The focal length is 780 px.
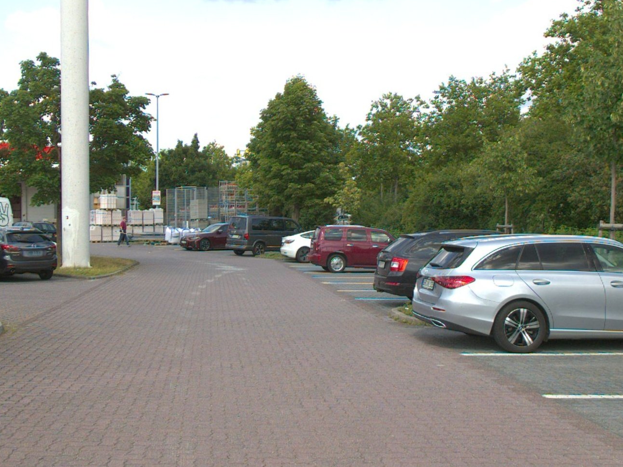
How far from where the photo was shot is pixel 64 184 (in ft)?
83.3

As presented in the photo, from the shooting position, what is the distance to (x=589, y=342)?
11.2m

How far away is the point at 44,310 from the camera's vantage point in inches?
552

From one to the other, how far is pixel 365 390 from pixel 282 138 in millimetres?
42131

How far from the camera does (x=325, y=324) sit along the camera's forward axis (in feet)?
41.7

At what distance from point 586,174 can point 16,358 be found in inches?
945

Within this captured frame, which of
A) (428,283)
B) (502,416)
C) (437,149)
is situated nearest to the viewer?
(502,416)

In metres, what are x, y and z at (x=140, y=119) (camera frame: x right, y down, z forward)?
(-6.36, -4.06, 28.73)

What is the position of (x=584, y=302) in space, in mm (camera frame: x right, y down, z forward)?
(3481, 838, 10247)

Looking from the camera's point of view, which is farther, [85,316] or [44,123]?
[44,123]

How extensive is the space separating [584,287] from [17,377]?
274 inches

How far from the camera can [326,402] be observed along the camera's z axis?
6.96 metres

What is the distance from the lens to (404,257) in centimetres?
1504

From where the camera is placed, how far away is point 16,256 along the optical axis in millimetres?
21202

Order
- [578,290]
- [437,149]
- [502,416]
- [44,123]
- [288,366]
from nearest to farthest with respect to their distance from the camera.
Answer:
1. [502,416]
2. [288,366]
3. [578,290]
4. [44,123]
5. [437,149]

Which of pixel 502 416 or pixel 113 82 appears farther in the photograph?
pixel 113 82

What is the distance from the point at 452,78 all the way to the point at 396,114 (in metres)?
13.7

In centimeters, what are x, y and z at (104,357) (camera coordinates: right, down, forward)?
(-244, 139, 909)

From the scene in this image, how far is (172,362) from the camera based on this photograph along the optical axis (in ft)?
29.0

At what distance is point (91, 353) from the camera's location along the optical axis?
9330 millimetres

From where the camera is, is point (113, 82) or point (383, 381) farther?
point (113, 82)

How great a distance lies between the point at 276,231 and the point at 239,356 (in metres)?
30.5

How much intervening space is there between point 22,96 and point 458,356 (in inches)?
784
